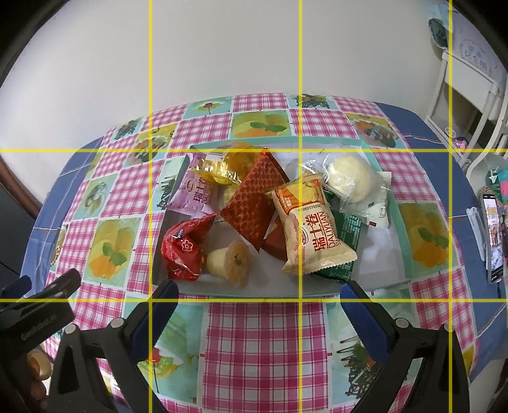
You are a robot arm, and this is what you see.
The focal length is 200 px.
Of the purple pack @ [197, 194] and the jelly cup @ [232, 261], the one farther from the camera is the purple pack.
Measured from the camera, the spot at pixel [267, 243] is 8 inches away.
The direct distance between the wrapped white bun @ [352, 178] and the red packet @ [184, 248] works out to 7 inches.
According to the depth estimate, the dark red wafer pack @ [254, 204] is 8 inches from the camera.
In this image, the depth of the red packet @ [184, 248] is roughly 7 inches.
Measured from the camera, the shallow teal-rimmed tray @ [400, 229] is 7 inches away.
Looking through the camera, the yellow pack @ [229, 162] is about 8 inches away.
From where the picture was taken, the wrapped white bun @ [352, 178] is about 7 inches away.
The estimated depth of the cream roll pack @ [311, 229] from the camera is 6 inches.
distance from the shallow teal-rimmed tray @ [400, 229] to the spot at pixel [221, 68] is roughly 19 inches
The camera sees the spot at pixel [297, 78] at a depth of 15 inches.
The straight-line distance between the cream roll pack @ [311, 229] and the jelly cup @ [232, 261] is 3 inches.
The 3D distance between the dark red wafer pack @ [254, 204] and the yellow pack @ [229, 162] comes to 2 inches.
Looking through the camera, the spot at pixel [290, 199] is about 7 inches away.
